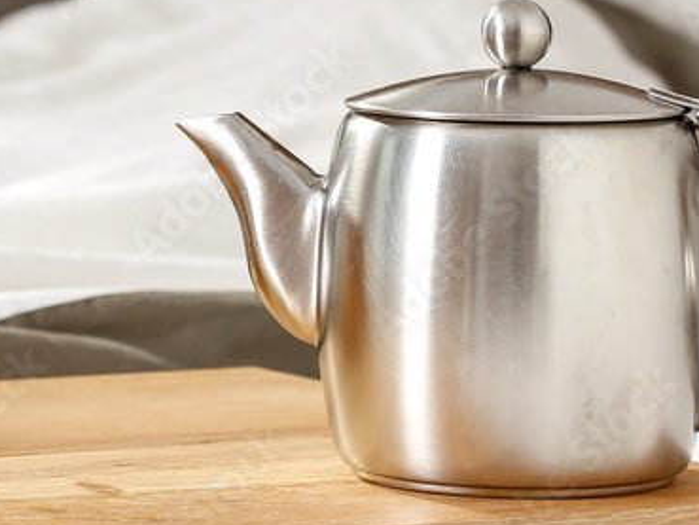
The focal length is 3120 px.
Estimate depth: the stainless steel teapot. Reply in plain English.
The stainless steel teapot sits about 89.7cm away.
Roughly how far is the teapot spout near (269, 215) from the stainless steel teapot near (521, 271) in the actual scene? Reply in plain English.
I'd say 9.6cm.
